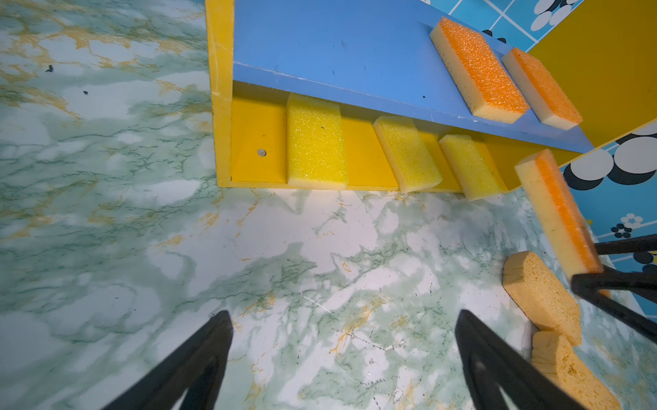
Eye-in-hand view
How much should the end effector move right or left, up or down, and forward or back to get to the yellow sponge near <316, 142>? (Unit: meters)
0.028 m left, then 0.013 m up, then 0.209 m forward
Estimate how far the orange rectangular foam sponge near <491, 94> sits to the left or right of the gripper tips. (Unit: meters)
0.142 m right
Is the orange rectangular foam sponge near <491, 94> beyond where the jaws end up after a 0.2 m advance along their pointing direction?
no
